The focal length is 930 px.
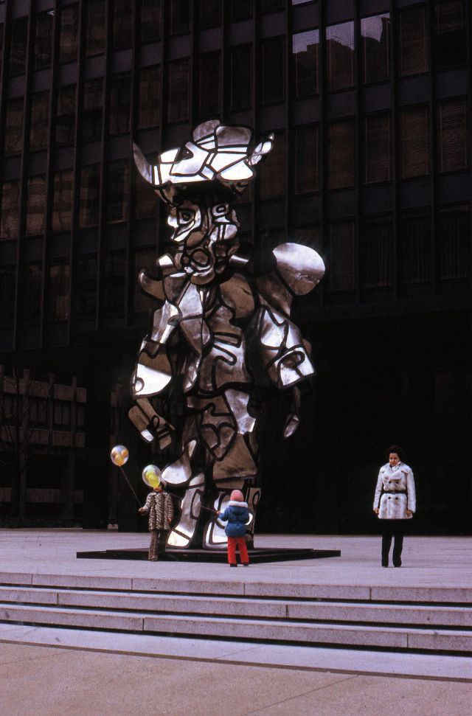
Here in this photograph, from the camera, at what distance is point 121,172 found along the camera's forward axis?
3397 centimetres

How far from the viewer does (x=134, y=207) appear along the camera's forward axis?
33.2 metres

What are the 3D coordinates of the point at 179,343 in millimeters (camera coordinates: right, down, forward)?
(-983, -244, 16188)

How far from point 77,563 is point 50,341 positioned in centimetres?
2038

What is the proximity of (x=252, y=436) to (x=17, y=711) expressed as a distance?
31.2ft

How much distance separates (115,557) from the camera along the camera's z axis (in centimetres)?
1598

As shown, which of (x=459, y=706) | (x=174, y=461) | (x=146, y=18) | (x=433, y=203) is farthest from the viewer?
(x=146, y=18)

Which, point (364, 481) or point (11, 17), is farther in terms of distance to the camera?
point (11, 17)

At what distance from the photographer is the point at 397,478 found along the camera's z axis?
46.2 ft

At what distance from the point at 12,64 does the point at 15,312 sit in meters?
10.4

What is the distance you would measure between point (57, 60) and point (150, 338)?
2350cm

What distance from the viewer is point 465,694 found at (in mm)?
6758

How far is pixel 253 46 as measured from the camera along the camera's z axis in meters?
32.0

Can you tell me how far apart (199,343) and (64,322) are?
62.8ft

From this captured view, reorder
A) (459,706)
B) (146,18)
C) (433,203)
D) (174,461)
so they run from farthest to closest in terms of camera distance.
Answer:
(146,18)
(433,203)
(174,461)
(459,706)

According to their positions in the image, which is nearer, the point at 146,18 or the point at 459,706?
the point at 459,706

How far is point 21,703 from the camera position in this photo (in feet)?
22.1

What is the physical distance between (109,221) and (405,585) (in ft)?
84.3

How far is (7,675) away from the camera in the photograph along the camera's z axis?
765 cm

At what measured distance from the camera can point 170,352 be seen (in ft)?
52.9

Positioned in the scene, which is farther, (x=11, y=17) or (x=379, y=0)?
(x=11, y=17)

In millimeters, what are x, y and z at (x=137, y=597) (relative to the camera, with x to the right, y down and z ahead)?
(-1113, 2710, 10508)

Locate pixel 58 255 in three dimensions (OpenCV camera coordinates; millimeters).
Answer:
(-6603, -3816, 34594)
